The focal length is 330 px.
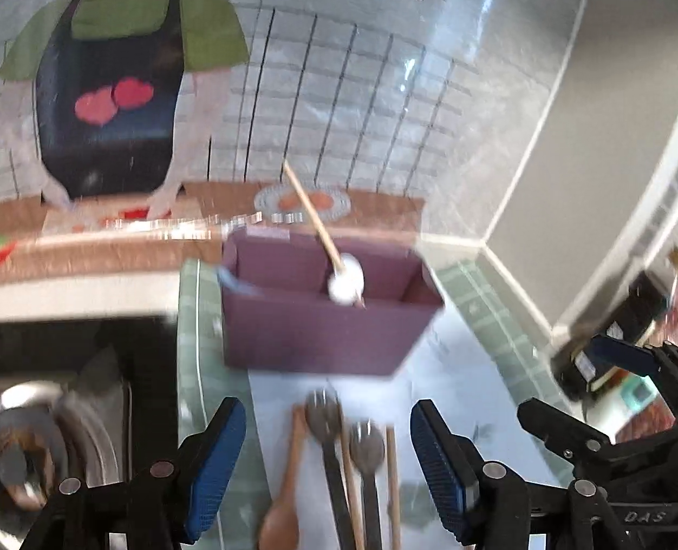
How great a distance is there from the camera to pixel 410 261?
329 mm

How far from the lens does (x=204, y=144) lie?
12.07 inches

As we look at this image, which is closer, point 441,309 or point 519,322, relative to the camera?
point 441,309

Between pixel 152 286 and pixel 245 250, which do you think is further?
pixel 152 286

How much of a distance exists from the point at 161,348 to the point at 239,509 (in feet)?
0.566

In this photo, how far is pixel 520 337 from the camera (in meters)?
0.412

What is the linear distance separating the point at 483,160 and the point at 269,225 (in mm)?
304

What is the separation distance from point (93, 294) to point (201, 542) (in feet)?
0.983

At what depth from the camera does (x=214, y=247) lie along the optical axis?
37.6cm

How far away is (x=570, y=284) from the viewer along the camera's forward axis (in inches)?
14.51

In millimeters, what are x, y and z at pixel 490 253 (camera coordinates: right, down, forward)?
(250, -41, 510)

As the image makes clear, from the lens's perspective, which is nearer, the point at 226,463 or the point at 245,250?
the point at 226,463

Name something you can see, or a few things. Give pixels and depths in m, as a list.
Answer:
- wooden chopstick [312, 214]: 0.292 m
- white spoon [346, 285]: 0.253 m
- wooden spoon [283, 507]: 0.204 m
- painted backdrop [107, 85]: 0.224 m
- blue spoon handle [232, 282]: 0.234 m

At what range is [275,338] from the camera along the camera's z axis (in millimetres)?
268

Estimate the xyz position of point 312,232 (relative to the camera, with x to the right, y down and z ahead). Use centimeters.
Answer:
(-3.3, -5.4, 41.5)

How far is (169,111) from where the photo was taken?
0.884ft

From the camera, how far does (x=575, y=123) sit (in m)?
0.338

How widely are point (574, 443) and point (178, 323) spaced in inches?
13.03
